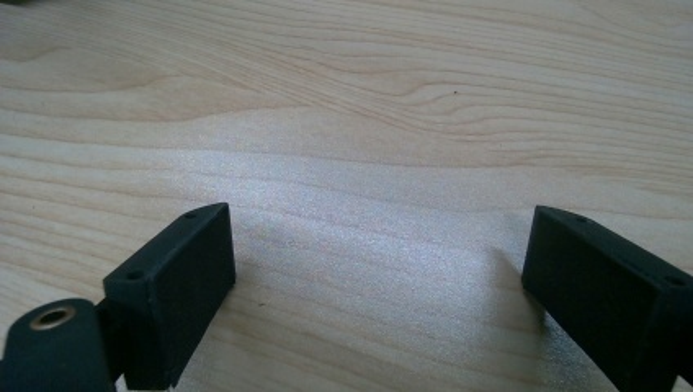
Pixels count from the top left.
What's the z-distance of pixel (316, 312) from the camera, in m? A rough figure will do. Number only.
0.12
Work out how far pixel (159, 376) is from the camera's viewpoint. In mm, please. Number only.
65
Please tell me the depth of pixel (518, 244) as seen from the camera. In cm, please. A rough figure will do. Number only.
13
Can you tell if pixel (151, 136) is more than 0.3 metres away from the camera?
no
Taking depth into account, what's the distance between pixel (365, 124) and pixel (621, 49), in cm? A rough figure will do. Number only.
15
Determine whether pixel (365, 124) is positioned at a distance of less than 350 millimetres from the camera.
yes
